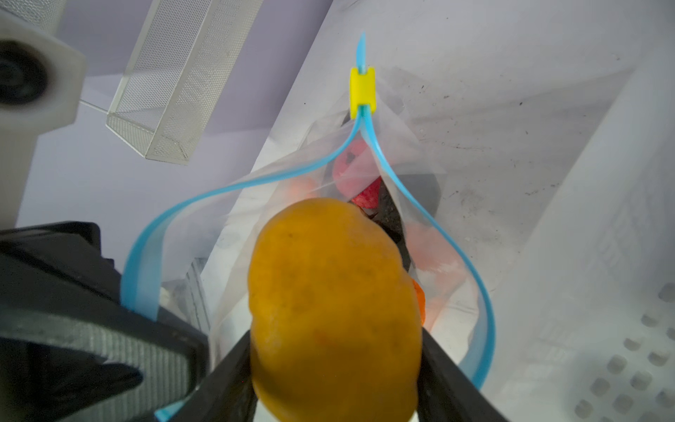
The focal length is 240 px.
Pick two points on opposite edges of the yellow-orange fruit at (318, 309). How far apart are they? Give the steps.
Real size: about 5.6 cm
Endpoints: (249, 309), (423, 309)
Size in the image = 423 - 249 = 174 px
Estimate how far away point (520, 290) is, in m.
0.100
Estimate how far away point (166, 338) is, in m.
0.075
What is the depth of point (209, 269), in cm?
51.8
